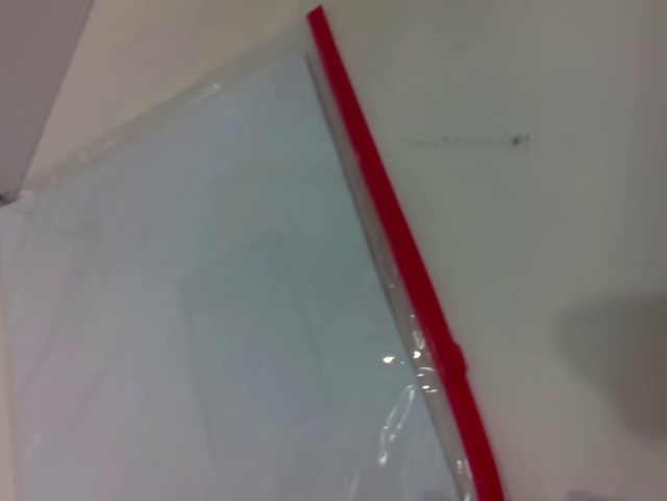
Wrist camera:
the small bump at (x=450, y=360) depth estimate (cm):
24.7
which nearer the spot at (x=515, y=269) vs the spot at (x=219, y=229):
spot at (x=515, y=269)
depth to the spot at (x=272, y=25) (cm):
35.0
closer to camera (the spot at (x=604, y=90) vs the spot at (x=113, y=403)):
spot at (x=604, y=90)
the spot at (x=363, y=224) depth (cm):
28.3
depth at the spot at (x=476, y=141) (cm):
27.5
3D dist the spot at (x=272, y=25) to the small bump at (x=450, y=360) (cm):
21.1
